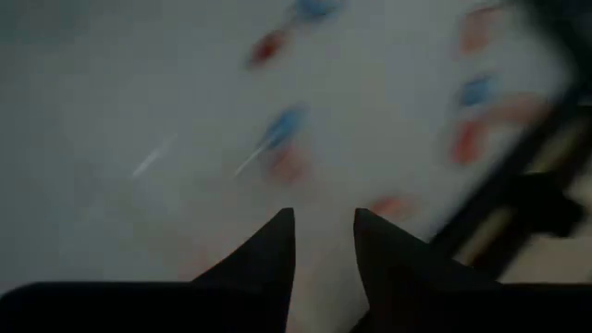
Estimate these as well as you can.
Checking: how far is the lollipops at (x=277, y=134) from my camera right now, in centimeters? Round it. approx. 27 centimetres
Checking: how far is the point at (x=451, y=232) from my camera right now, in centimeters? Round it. approx. 30 centimetres
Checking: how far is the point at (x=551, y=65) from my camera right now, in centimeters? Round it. approx. 33 centimetres
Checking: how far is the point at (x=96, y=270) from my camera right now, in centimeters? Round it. approx. 24 centimetres
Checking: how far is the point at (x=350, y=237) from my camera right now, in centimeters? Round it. approx. 29 centimetres
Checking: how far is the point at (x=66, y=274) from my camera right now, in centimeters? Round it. approx. 24 centimetres
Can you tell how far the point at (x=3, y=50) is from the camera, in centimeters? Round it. approx. 23 centimetres
